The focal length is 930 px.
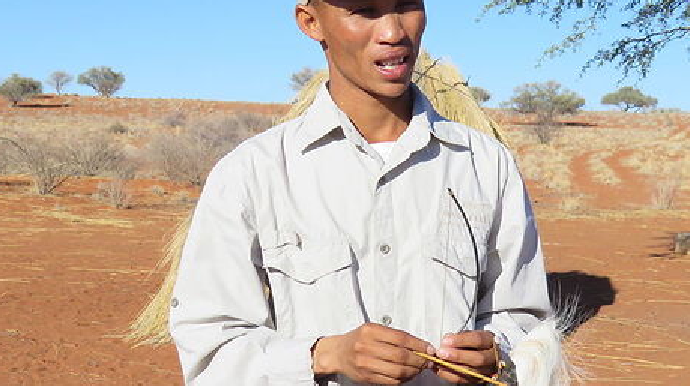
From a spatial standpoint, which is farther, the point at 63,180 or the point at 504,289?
the point at 63,180

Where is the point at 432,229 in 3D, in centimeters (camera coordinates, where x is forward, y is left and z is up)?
(155, -15, -6)

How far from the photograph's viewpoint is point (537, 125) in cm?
3897

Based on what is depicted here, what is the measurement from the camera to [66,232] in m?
12.4

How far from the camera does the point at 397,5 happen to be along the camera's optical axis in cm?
155

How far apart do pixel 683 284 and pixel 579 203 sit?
920 centimetres

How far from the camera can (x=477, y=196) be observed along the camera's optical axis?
5.31 ft

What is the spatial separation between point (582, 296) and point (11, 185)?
40.3ft

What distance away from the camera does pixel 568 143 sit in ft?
123

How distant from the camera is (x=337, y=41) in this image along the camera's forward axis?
157cm

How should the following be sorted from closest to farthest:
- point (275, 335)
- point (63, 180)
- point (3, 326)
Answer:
point (275, 335) → point (3, 326) → point (63, 180)

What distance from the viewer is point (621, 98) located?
210 ft

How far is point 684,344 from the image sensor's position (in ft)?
22.0

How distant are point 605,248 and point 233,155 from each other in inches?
443

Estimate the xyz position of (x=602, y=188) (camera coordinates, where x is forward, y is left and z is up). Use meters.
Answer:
(23.04, -6.46, 0.11)

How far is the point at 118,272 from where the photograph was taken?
9282mm

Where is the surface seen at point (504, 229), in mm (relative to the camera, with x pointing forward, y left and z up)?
(1632, -283, -64)

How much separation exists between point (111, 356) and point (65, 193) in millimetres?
11526

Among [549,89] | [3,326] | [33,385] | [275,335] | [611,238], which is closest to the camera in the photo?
[275,335]

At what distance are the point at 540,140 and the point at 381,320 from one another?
36271 mm

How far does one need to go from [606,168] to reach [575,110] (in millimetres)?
24961

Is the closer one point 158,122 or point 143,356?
point 143,356

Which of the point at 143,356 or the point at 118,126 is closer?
the point at 143,356
